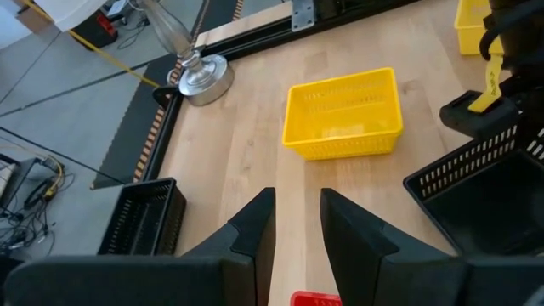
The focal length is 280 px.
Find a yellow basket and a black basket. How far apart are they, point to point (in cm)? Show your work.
Yellow basket: pixel (342, 114), depth ≈ 43.5 cm
Black basket: pixel (142, 232), depth ≈ 46.3 cm
Difference in the image plane ≈ 38.5 cm
Depth difference = 46.3 - 43.5 = 2.8 cm
Straight-line distance = √(difference in the image plane² + depth difference²) = √(38.5² + 2.8²) = 38.6 cm
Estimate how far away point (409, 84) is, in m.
0.43
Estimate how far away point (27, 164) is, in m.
2.29
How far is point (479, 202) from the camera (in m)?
0.30
